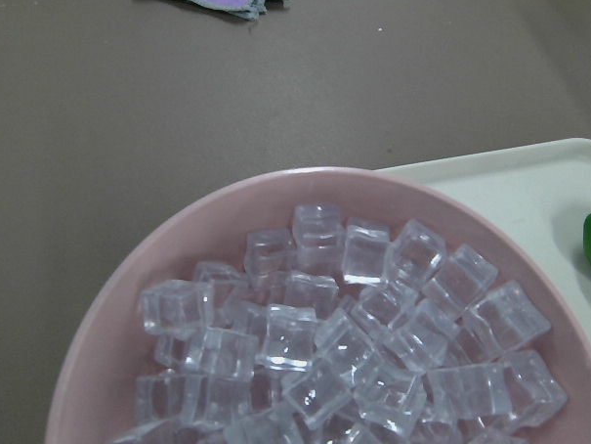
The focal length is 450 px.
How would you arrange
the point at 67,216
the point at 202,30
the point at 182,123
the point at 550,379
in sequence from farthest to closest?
1. the point at 202,30
2. the point at 182,123
3. the point at 67,216
4. the point at 550,379

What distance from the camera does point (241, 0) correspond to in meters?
0.379

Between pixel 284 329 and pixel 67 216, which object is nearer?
pixel 284 329

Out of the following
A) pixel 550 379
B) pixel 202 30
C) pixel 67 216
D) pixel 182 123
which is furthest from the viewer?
pixel 202 30

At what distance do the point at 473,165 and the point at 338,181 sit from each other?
0.508ft

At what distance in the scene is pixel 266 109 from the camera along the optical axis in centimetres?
34.1

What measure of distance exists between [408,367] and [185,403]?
0.099m

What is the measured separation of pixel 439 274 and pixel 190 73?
0.252 metres

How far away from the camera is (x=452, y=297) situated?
202 mm

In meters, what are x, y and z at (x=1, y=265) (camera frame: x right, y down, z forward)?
(-0.184, 0.027, 0.284)

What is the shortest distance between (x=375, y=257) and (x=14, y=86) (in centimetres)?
30.8

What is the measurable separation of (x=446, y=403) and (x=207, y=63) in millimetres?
295

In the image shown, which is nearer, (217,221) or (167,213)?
(217,221)

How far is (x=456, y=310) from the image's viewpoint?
0.660ft

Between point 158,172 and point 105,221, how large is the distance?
0.157ft

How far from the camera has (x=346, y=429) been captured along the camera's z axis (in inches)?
7.64

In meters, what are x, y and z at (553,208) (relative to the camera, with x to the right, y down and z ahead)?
(0.178, -0.009, 0.309)

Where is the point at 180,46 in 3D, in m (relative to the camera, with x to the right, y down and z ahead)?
(-0.093, -0.142, 0.365)

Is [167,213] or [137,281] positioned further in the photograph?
[167,213]

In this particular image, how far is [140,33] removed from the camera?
14.56 inches

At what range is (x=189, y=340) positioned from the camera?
199 millimetres

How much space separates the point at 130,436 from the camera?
18.1cm

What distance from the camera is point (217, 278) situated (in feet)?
0.700
